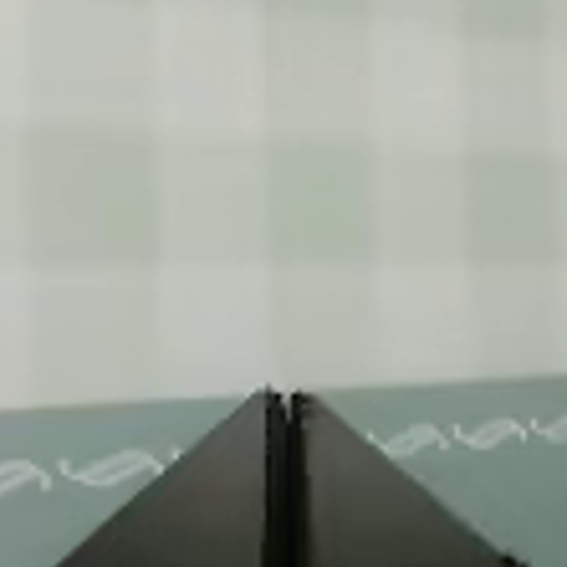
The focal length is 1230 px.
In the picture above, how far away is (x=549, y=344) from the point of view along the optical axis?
1.398ft

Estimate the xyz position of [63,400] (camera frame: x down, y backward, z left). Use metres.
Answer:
(0.033, -0.343, 0.061)

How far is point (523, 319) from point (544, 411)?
0.108ft

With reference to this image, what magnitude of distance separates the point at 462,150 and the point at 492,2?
0.178 ft

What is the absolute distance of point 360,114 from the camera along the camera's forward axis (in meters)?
0.393

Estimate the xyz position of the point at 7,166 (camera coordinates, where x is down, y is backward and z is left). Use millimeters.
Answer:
(-32, -338, 76)

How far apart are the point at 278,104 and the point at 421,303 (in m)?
0.081

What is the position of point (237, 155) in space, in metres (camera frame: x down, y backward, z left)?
(-0.039, -0.371, 0.014)

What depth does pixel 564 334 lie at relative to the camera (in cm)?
42.9

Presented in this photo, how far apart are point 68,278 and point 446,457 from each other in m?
0.141

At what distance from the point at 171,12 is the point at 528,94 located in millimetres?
136

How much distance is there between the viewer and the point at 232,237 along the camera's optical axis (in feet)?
1.212

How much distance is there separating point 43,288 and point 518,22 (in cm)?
19.4

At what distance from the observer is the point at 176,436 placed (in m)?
0.359

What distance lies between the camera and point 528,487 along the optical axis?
0.419 metres

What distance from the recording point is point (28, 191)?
1.116 feet

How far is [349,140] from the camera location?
39.0cm

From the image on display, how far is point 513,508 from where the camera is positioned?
41.6 centimetres
